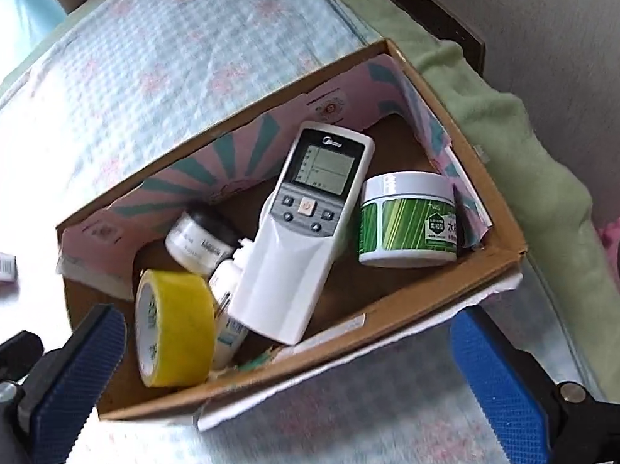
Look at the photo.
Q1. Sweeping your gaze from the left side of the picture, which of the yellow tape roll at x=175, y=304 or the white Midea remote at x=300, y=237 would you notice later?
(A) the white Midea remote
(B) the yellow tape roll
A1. A

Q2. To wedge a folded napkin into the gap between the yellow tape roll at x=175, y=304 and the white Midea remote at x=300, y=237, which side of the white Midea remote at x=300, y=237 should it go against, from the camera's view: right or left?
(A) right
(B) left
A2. B

